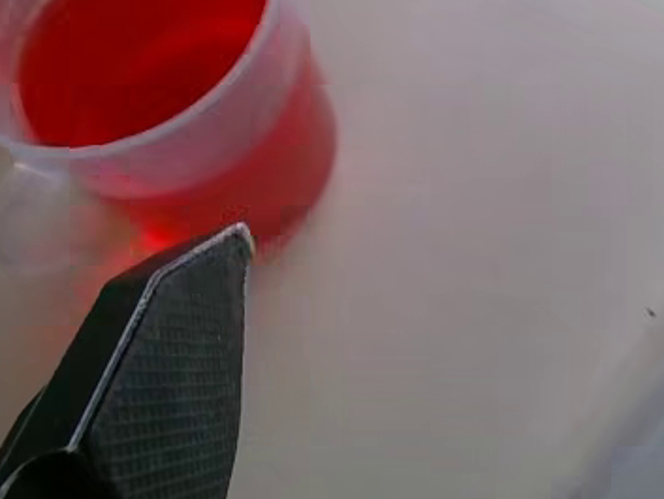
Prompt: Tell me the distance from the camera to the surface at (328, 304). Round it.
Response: The surface at (328, 304) sits about 0.24 metres away.

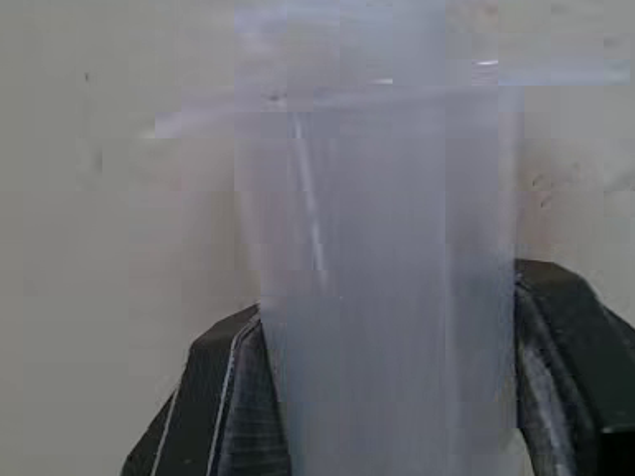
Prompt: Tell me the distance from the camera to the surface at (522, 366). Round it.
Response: The surface at (522, 366) sits about 0.08 metres away.

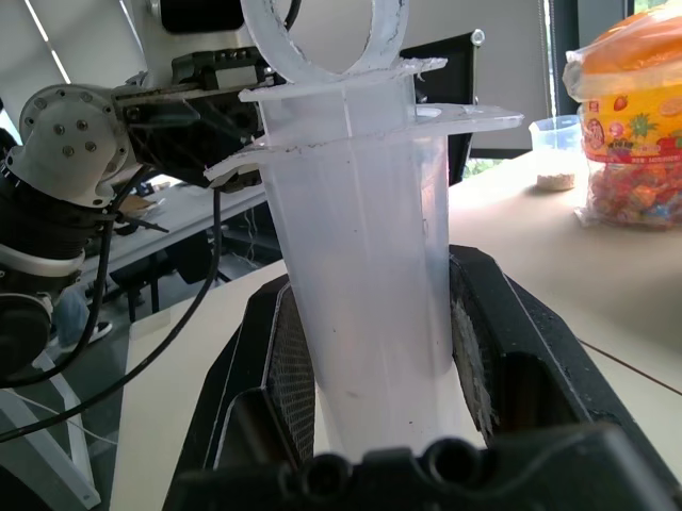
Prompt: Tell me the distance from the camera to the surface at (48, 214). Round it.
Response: The surface at (48, 214) sits about 0.24 metres away.

